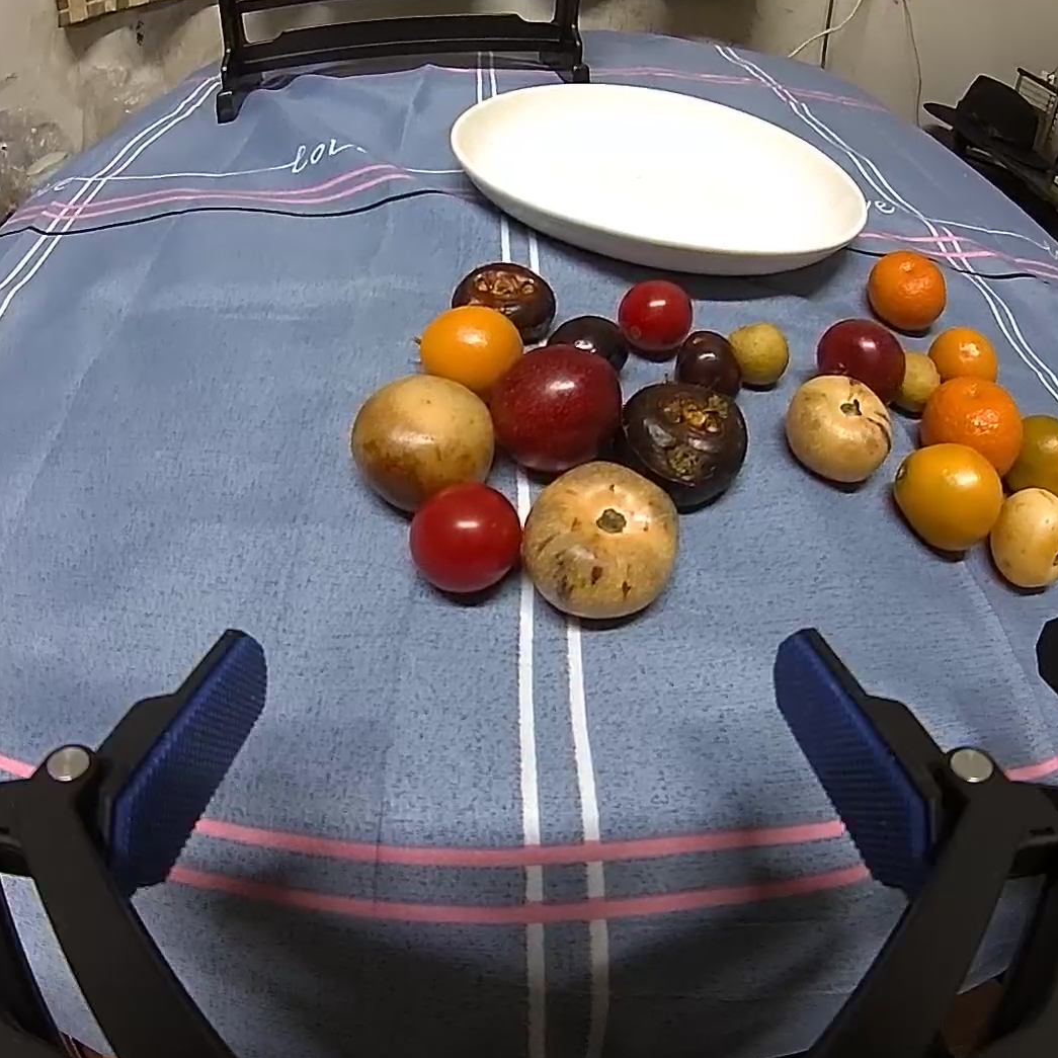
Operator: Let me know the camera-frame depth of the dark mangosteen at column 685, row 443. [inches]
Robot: 7.5 inches
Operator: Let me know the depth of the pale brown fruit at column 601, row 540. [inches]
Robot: 6.3 inches
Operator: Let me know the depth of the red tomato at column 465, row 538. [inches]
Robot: 6.3 inches
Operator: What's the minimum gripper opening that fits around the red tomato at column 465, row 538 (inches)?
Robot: 1.2 inches
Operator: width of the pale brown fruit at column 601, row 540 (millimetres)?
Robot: 42 millimetres
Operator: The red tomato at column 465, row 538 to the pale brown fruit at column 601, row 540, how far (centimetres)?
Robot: 3.5 centimetres
